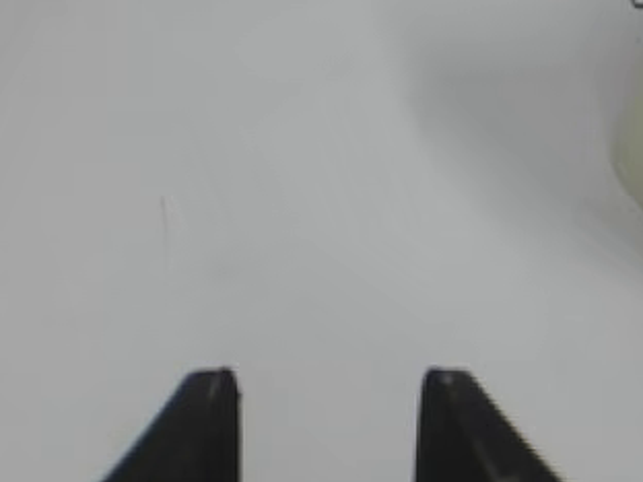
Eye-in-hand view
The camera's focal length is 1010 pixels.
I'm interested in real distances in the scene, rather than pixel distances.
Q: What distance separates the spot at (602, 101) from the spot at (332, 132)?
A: 0.140 metres.
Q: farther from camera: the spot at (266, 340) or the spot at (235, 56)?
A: The spot at (235, 56).
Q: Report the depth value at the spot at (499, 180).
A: 0.472 metres.
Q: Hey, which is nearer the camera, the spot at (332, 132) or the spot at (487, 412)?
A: The spot at (487, 412).
